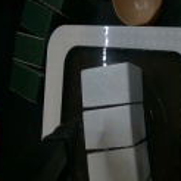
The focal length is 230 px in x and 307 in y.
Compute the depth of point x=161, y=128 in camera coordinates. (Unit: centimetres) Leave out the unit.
17.1
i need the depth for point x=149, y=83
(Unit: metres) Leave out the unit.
0.178
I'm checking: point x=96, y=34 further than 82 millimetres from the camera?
Yes
